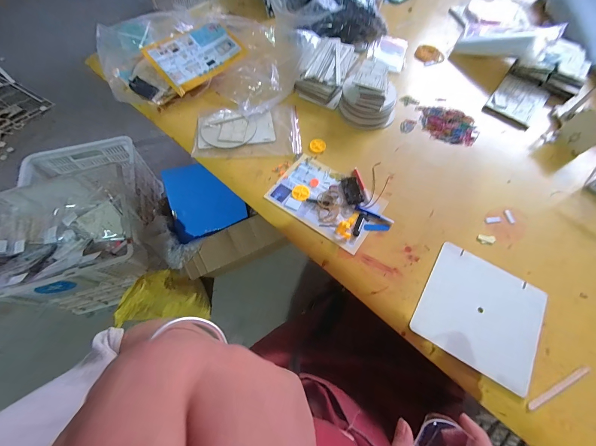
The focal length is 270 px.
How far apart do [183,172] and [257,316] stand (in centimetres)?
63.0

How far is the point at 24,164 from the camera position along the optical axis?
1081 mm

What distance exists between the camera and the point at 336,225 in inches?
19.77

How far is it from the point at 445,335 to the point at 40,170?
152.1 cm

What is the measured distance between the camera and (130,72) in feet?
2.070

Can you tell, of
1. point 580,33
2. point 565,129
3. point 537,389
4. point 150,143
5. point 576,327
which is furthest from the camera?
point 150,143

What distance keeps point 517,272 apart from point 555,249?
0.317 feet

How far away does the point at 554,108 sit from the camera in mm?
666

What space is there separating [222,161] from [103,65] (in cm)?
46.5

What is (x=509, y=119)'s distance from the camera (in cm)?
64.8

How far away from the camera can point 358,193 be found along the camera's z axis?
525mm

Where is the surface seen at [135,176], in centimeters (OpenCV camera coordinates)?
(-67.0, -19.2, 109.7)

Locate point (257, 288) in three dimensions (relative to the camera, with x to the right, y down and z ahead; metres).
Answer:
(-0.169, 0.276, 1.122)

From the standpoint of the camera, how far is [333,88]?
63.7cm

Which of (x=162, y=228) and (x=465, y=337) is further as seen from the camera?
(x=162, y=228)

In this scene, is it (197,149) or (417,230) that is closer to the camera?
(417,230)

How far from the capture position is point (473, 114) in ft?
2.137

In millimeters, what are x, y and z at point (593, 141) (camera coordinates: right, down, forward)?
(627, -174, 569)

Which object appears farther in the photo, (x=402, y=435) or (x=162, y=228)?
(x=162, y=228)

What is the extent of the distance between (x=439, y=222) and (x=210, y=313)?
979 mm

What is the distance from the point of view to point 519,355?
16.23 inches

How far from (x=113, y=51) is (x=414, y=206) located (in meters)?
0.871

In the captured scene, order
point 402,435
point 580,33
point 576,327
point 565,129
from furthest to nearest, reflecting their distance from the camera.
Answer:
point 580,33
point 565,129
point 576,327
point 402,435
